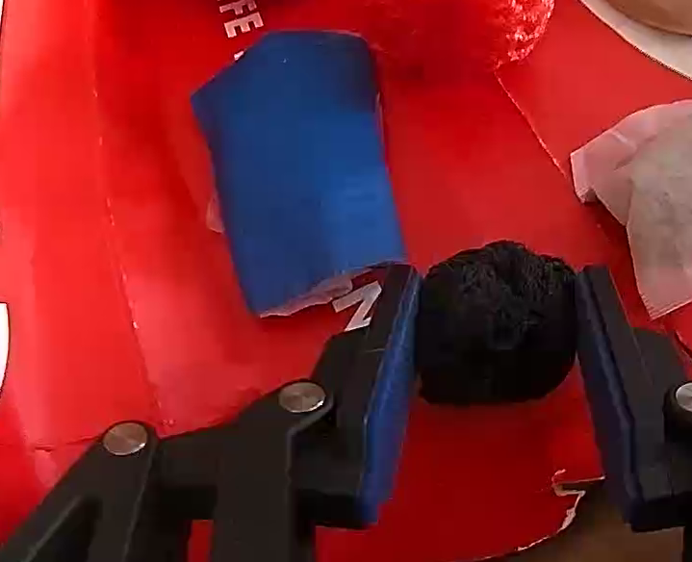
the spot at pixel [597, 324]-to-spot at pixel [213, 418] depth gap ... 1.4 in
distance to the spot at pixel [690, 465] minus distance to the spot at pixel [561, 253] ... -2.7 in
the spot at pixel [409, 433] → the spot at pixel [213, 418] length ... 1.7 in
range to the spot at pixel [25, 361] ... 4.6 in
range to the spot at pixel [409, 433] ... 5.0 in
